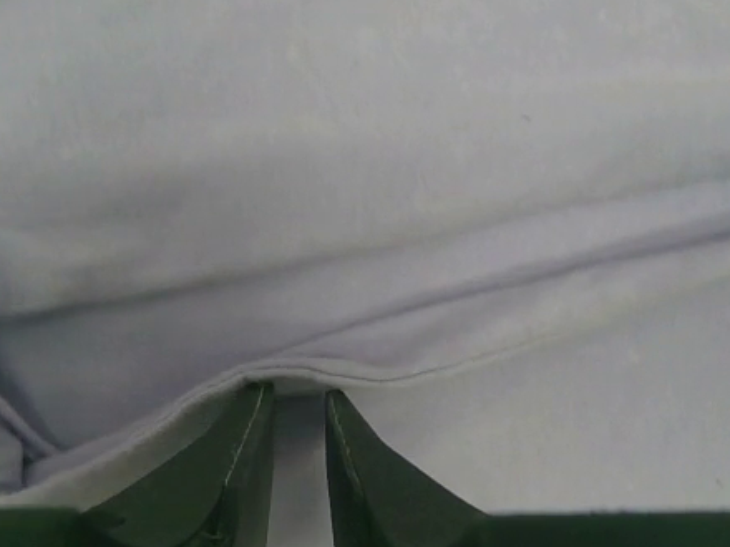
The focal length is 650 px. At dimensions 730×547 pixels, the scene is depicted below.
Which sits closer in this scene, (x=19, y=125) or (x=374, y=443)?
(x=374, y=443)

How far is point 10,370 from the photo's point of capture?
14.3 cm

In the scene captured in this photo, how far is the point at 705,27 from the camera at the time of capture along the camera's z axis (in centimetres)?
16.0

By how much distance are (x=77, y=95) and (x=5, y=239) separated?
35mm

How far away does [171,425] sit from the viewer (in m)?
0.143

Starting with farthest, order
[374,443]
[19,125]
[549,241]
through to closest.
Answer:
[549,241] > [19,125] > [374,443]

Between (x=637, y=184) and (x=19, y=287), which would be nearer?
(x=19, y=287)

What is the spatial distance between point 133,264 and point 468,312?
7.9cm

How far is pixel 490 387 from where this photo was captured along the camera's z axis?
16.2cm

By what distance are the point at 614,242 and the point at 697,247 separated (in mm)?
22

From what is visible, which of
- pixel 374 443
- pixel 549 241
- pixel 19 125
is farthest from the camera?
pixel 549 241

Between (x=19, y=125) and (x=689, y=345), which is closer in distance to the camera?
(x=19, y=125)

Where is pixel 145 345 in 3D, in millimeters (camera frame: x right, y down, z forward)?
(-51, 17, 147)

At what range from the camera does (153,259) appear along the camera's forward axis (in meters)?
0.144

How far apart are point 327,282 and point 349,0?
6.3 cm

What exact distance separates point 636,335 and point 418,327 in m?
0.056

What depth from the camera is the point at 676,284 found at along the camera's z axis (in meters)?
0.166

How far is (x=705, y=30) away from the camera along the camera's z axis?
16.0 centimetres

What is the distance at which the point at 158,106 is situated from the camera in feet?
0.465

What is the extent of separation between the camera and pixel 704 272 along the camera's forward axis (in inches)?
6.58

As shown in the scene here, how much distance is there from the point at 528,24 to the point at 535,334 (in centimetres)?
7.1

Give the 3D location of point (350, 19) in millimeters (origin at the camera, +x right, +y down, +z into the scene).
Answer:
(-3, -56, 149)

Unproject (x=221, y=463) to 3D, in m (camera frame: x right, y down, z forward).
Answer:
(-0.021, 0.028, 0.093)
